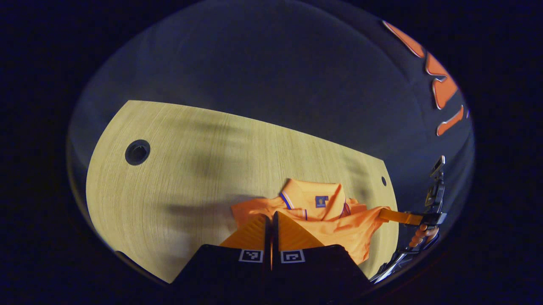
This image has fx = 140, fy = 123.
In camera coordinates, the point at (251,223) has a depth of 11cm.
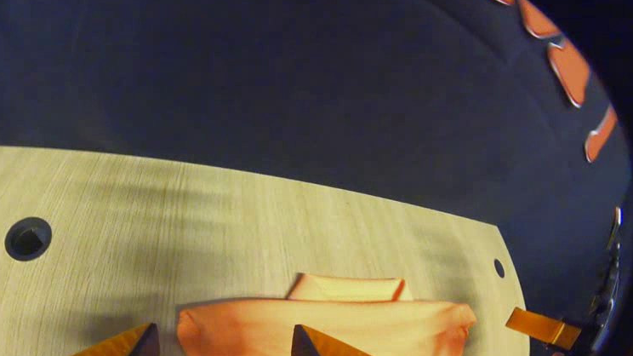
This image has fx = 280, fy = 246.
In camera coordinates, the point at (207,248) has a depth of 25cm.
